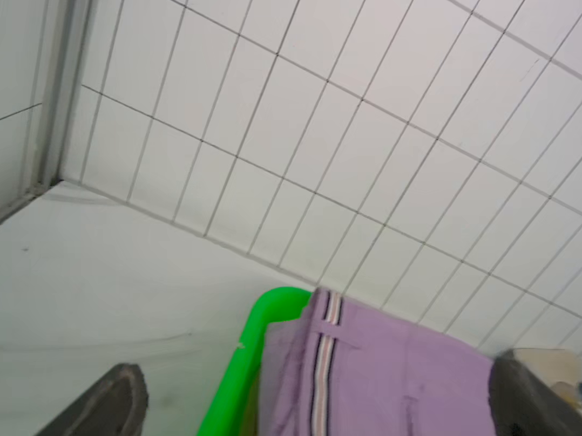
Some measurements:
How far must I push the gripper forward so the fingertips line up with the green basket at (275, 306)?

Looks like 24.7 centimetres.

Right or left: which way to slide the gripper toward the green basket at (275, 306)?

From what I can see, left.

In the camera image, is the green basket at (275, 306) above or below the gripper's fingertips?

In the camera image, the green basket at (275, 306) is above the gripper's fingertips.

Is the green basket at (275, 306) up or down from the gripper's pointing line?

You'd move down.

